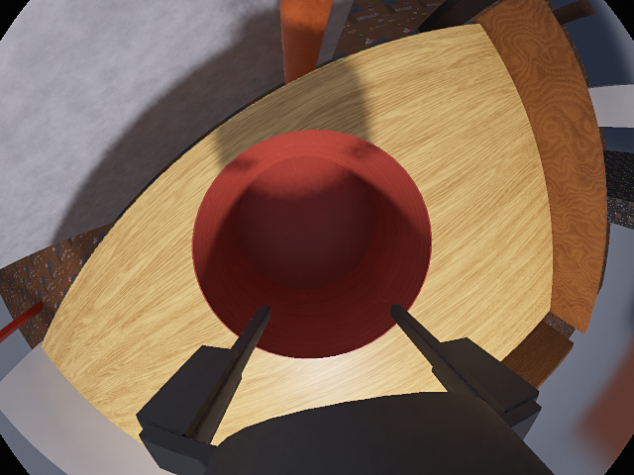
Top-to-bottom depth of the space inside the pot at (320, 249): 0.134m
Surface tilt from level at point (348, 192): 0°
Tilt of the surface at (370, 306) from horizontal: 89°
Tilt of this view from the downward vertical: 16°
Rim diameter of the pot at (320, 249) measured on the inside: 0.190m
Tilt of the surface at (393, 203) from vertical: 2°
